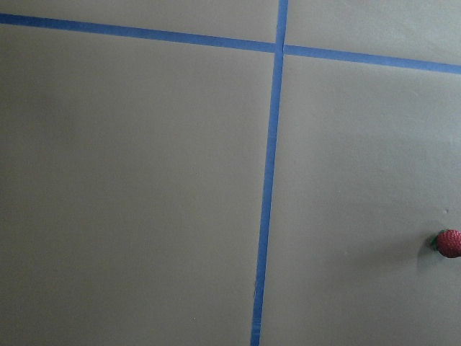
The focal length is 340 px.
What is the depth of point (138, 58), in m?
0.34
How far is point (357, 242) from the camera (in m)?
0.37
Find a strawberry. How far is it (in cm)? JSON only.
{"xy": [447, 241], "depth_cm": 35.4}
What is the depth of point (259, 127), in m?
0.35
